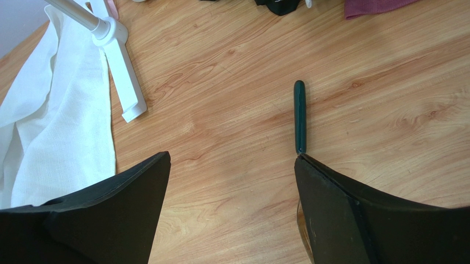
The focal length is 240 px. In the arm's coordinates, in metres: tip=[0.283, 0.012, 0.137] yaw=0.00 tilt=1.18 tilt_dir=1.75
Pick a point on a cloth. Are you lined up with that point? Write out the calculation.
Cloth: at (57, 158)
Where the gripper would land if it went straight down: (279, 173)
Error right in the image ≈ -0.403 m
Error up in the image ≈ 0.043 m
Image right, in the arm's axes = (cos(yaw), sin(yaw)) = (cos(0.00), sin(0.00)) = (1.000, 0.000)
Image up, in the arm's axes = (-sin(yaw), cos(yaw)) = (0.000, 1.000)
Move = error right × image right + error up × image up = -0.403 × (1.000, 0.000) + 0.043 × (0.000, 1.000) = (-0.403, 0.043) m
New position = tip + move = (0.283, 0.012) + (-0.403, 0.043) = (-0.120, 0.055) m
Distance to move = √((-0.403)² + 0.043²) = 0.405 m
Lined up (within 0.02 m)? 0.405 ≥ 0.02, so no
